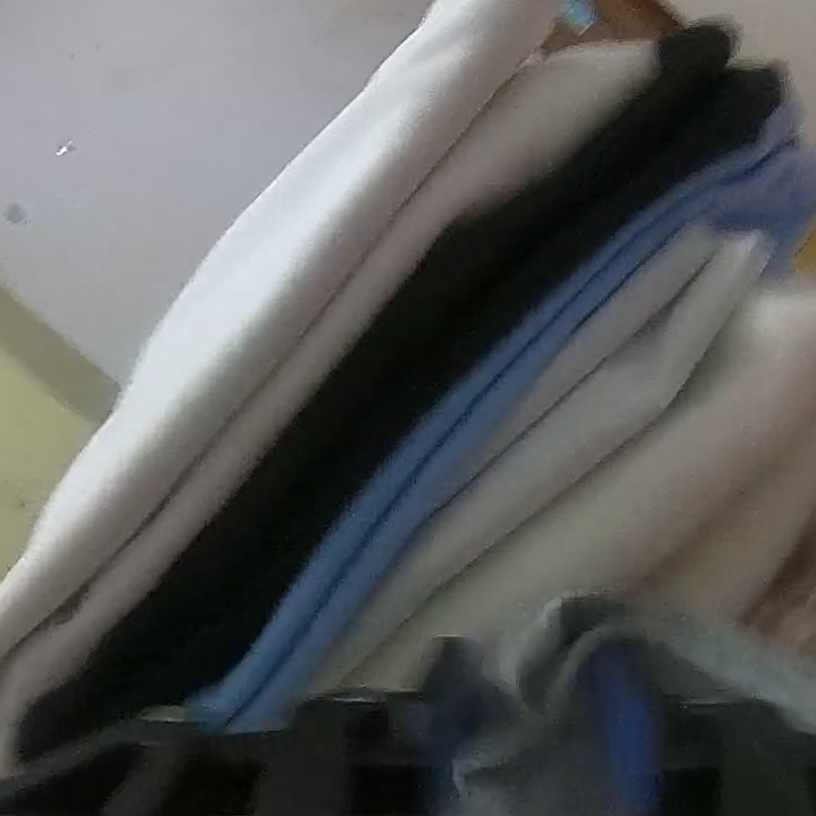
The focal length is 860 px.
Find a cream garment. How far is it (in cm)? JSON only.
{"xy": [797, 342], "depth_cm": 15.4}
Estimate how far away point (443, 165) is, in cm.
13.5
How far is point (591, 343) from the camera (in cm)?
14.8
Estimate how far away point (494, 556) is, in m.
0.15
